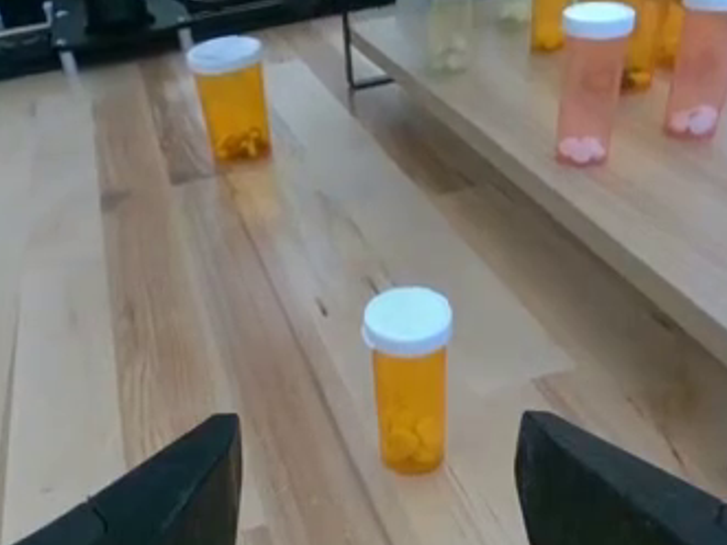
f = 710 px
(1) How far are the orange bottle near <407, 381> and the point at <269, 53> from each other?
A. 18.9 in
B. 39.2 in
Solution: A.
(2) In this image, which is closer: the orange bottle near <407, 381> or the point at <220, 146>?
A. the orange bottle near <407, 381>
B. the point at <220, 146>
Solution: A.
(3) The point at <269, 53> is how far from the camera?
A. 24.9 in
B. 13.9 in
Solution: A.
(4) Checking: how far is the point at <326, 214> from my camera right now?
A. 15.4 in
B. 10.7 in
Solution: A.
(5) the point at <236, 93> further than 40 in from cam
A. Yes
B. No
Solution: B.
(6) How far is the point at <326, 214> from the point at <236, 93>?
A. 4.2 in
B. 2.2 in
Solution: A.
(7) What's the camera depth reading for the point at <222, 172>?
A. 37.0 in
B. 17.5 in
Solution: B.
